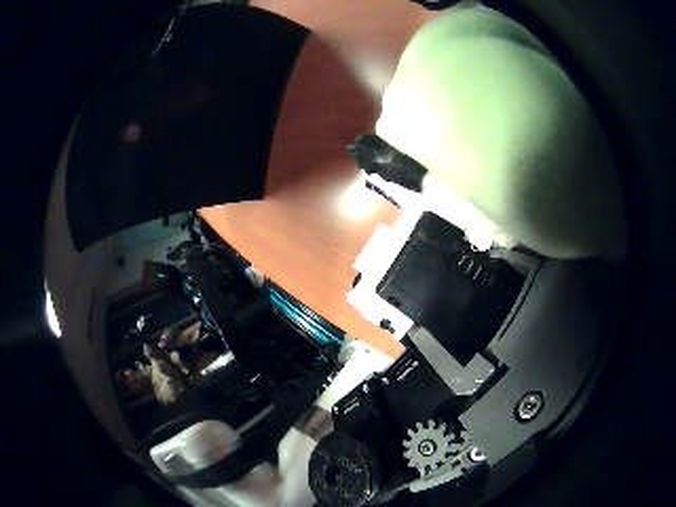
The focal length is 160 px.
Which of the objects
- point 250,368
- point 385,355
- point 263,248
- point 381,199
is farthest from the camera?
point 250,368

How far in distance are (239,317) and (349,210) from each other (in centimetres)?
66.0

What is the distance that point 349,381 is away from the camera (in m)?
0.193

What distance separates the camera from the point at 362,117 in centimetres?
10.8

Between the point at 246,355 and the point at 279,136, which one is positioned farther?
the point at 246,355

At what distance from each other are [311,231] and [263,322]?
2.121 ft

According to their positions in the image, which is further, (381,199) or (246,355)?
(246,355)

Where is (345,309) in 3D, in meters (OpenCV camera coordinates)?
(0.012, 0.074, 0.189)

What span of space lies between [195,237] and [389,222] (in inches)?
178.51

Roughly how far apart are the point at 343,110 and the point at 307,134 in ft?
0.155

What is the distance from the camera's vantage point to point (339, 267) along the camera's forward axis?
0.572 ft

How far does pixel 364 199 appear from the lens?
13.3 centimetres

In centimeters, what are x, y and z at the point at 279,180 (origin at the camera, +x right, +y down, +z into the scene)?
(-7.2, -9.0, 18.9)

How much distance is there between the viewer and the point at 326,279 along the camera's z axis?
0.633ft

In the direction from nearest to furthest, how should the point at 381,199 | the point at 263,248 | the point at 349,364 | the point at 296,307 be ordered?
the point at 381,199 < the point at 349,364 < the point at 263,248 < the point at 296,307

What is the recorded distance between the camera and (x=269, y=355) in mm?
636

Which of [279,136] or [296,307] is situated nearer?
[279,136]

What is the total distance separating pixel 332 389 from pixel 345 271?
0.617 ft

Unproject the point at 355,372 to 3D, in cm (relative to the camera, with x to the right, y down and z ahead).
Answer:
(3.2, 18.8, 20.5)

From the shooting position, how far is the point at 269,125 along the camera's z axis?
0.521ft

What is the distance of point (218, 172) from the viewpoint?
5.74 inches

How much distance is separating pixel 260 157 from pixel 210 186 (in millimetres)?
75

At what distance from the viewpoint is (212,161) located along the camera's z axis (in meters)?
0.132
